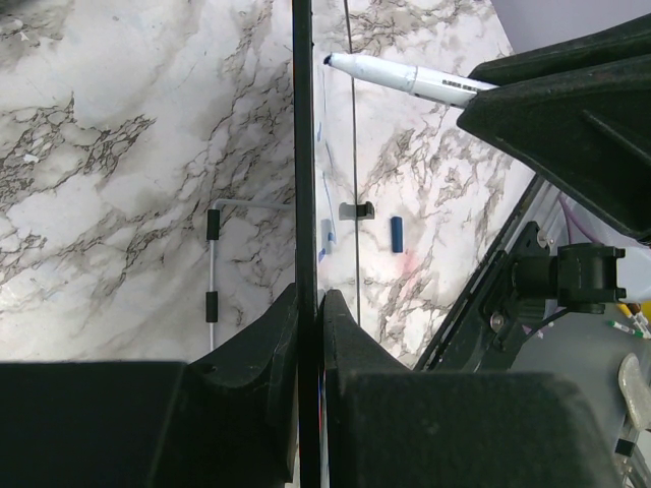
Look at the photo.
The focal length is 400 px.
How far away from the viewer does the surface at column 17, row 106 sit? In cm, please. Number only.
27.3
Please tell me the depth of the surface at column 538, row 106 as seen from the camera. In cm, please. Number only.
12.5
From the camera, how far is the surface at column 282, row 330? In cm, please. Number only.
10.0
